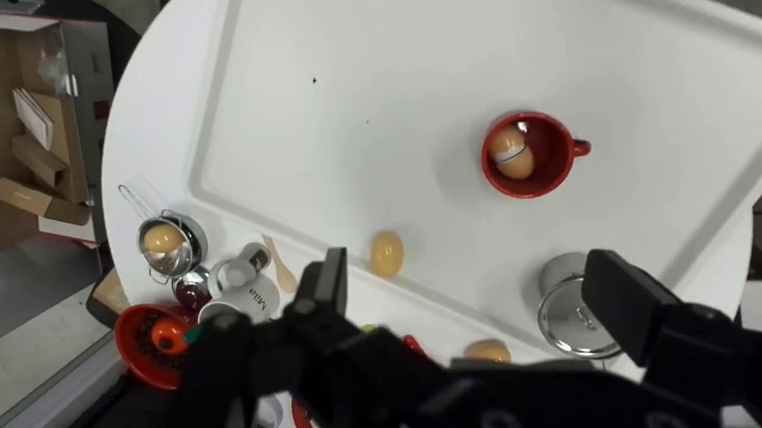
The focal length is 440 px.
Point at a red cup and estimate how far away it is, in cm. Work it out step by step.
Location: (551, 157)
Opposite edges: (490, 128), (563, 181)
Size in the image = √((563 − 490)² + (181 − 128)²) = 90 px
Physical size ≈ 9.6 cm
Distance from the camera = focal length × physical size ÷ size in the image = 440 × 9.6 ÷ 90 = 46.9 cm
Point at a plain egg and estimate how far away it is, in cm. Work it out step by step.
Location: (386, 254)
Opposite edges: (384, 278), (387, 230)
Size in the image = √((387 − 384)² + (278 − 230)²) = 48 px
Physical size ≈ 6.4 cm
Distance from the camera = focal length × physical size ÷ size in the image = 440 × 6.4 ÷ 48 = 58.7 cm
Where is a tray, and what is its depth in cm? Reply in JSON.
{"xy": [280, 137], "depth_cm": 59.2}
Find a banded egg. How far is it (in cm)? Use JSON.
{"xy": [512, 154], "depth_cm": 48.6}
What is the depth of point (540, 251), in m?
0.563
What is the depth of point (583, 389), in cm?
9.0
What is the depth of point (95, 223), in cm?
93.9
